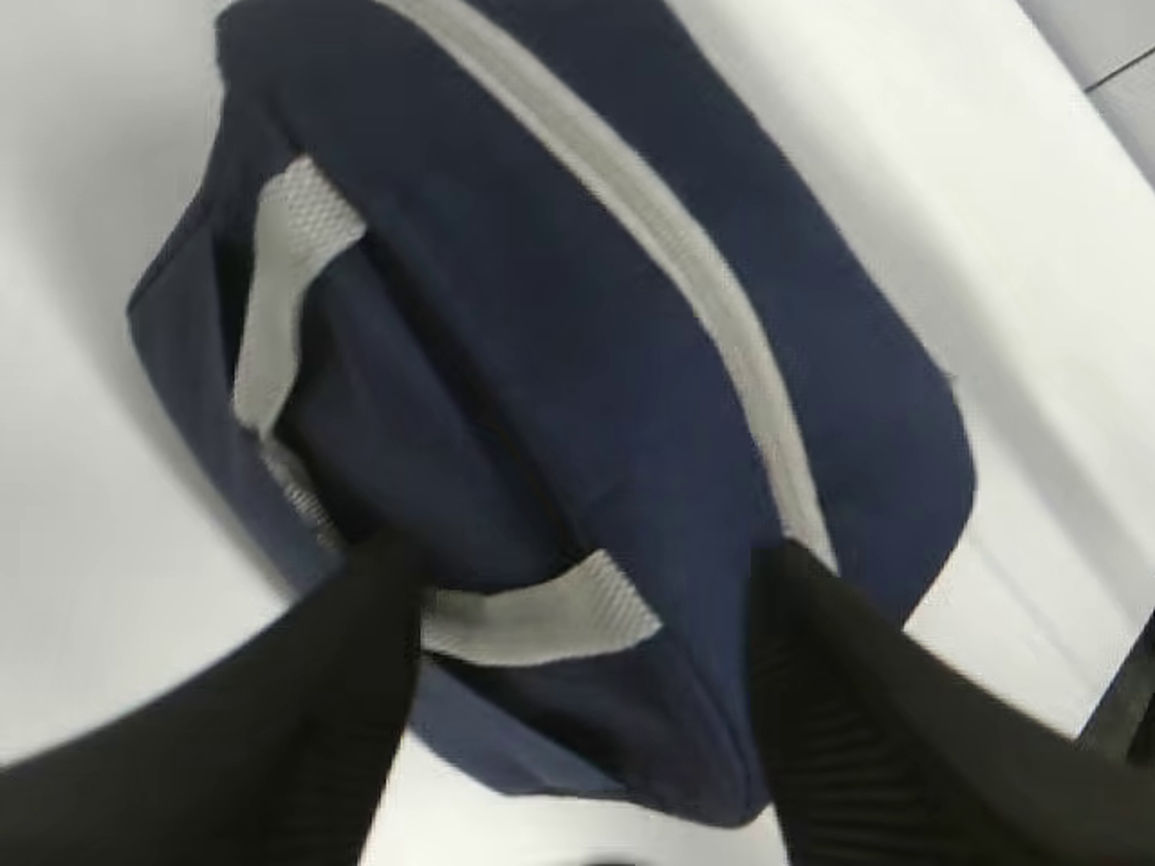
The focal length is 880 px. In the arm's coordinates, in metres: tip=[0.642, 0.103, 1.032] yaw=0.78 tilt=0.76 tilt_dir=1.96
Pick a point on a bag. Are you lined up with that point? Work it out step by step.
Bag: pixel (544, 325)
Spot straight below the gripper: (357, 681)
Error right in the image ≈ 0.006 m
Error up in the image ≈ 0.064 m
Image right, in the arm's axes = (cos(yaw), sin(yaw)) = (cos(0.78), sin(0.78)) = (0.711, 0.703)
Image up, in the arm's axes = (-sin(yaw), cos(yaw)) = (-0.703, 0.711)
Move = error right × image right + error up × image up = 0.006 × (0.711, 0.703) + 0.064 × (-0.703, 0.711) = (-0.041, 0.050) m
Target = tip + move = (0.642, 0.103) + (-0.041, 0.050) = (0.601, 0.153) m
Length of the move = √((-0.041)² + 0.050²) = 0.065 m
Lined up (within 0.02 m)? 0.065 ≥ 0.02, so no
